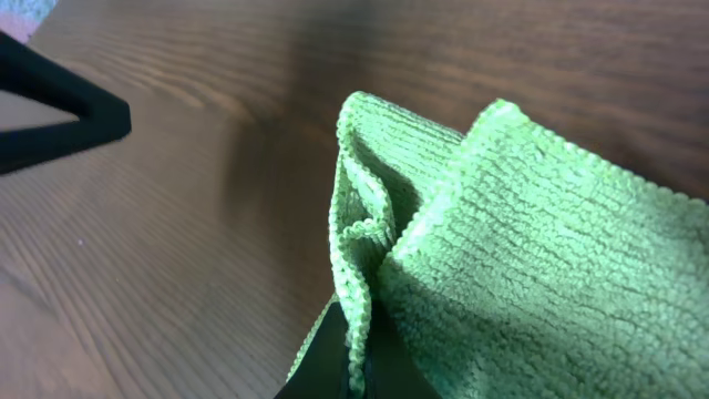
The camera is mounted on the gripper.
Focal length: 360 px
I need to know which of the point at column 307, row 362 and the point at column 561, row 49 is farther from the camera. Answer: The point at column 561, row 49
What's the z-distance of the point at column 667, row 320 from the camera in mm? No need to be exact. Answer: 105 mm
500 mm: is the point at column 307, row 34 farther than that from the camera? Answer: No
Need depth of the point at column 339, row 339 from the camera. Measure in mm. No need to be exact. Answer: 74 mm
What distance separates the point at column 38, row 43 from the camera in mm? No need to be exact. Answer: 486 mm
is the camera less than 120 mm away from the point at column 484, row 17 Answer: No
